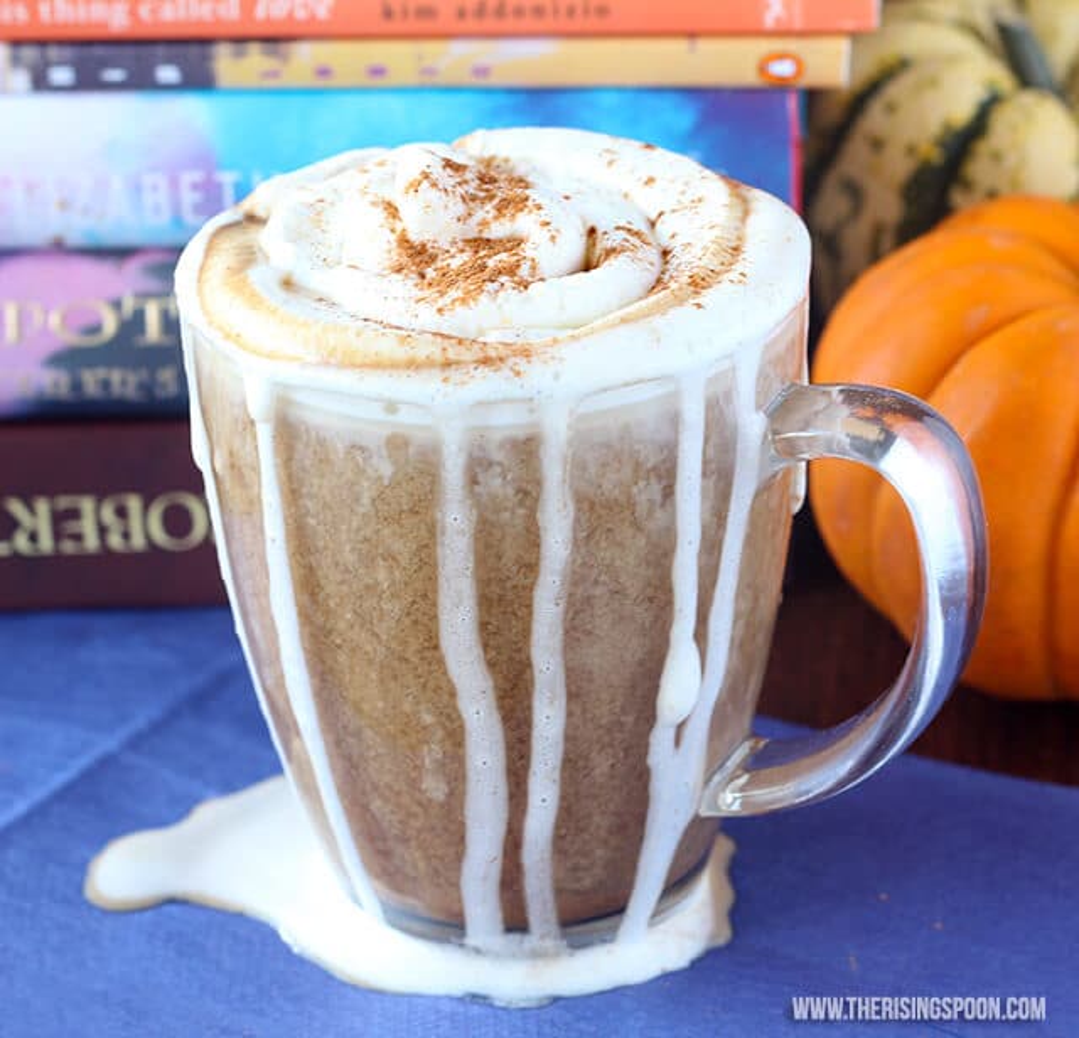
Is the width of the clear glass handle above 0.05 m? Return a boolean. False
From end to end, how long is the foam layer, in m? 0.089 m
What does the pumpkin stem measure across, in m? 0.007 m
